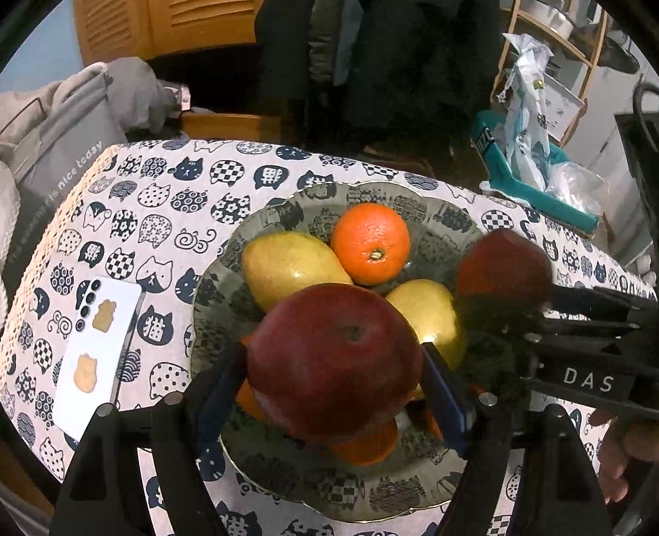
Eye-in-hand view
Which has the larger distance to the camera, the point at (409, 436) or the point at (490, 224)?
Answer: The point at (490, 224) is the more distant one.
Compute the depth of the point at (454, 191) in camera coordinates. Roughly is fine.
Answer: Approximately 0.27 meters.
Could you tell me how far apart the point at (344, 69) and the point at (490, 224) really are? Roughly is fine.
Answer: I get 0.35 meters.
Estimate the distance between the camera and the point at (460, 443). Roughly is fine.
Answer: Roughly 0.06 meters.
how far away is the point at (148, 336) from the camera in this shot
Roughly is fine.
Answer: Somewhere near 0.18 meters.
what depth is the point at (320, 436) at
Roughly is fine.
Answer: Roughly 0.08 meters.
